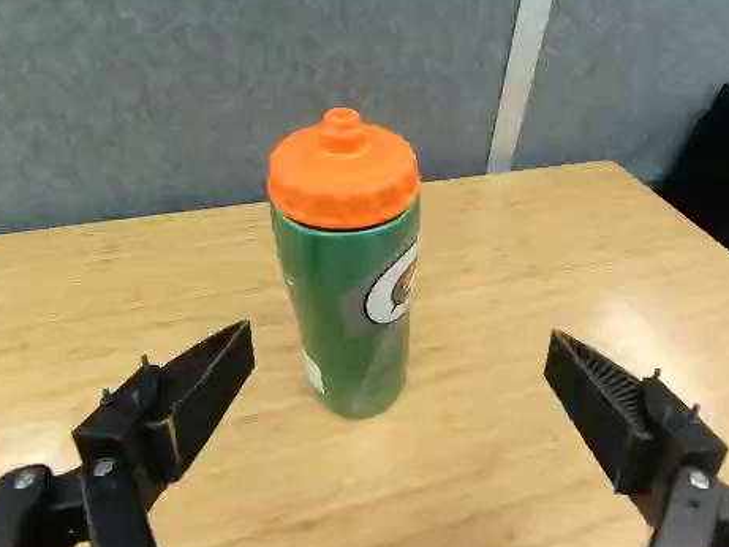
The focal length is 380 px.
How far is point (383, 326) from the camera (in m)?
0.21
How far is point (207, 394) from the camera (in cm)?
14.0
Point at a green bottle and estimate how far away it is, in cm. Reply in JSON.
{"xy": [343, 176], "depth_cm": 15.0}
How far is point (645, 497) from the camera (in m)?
0.11
